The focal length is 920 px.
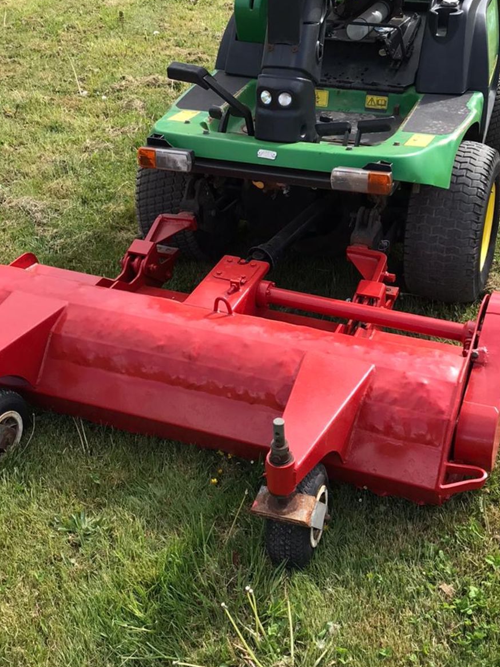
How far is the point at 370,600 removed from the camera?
8.83 ft

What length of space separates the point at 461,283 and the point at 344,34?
139 centimetres

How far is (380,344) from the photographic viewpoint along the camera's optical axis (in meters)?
3.05

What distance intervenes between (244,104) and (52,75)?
9.34ft

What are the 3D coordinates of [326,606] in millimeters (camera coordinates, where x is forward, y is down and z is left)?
(2679, 781, -222)

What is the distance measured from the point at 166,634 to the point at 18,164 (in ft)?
11.3

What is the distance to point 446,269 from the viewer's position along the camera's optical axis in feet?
12.1

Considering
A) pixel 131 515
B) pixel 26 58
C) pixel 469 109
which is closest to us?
pixel 131 515

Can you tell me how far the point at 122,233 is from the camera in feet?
15.3

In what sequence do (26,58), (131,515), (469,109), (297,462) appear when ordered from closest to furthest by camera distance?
1. (297,462)
2. (131,515)
3. (469,109)
4. (26,58)

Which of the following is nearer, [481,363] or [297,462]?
[297,462]

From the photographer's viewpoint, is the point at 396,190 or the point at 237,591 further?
the point at 396,190

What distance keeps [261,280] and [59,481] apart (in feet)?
3.43

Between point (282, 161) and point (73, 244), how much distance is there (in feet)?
4.86

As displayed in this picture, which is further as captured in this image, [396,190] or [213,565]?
[396,190]

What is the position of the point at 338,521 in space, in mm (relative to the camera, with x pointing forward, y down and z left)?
(2928, 593, -282)

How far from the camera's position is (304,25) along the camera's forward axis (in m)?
3.56

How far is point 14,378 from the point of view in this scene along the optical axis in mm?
3205

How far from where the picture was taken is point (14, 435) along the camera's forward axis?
3.19 meters

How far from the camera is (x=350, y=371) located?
9.38ft

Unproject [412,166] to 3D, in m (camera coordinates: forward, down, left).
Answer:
(3.36, -0.62, -0.60)

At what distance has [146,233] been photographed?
420 centimetres

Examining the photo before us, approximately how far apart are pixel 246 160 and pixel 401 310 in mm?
988
